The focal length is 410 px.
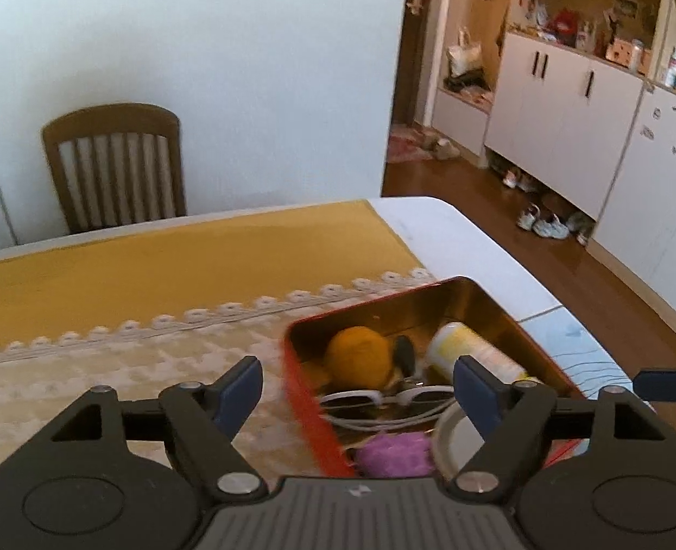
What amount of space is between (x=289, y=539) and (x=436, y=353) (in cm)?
28.1

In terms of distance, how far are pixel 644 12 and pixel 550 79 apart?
0.740 m

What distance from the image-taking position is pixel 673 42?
1.138 metres

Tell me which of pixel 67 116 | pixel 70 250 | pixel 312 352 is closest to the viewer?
pixel 312 352

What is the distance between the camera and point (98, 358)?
0.324 m

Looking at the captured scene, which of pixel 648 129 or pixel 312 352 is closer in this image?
pixel 312 352

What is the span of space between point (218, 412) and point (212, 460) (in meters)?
0.042

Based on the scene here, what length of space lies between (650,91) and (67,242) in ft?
6.836

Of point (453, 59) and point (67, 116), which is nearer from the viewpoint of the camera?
point (67, 116)

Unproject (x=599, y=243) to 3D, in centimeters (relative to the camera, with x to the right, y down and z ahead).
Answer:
(134.0, -15.8, 177.6)

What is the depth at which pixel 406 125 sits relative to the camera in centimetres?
301.5

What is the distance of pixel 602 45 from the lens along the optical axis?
165.6 cm

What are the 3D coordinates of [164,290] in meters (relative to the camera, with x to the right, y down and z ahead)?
(-0.183, 0.017, 0.401)

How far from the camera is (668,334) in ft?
4.602

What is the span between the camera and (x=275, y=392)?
0.321m

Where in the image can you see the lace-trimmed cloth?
(109,377)

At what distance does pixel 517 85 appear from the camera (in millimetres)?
2028

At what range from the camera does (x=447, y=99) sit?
8.850 ft
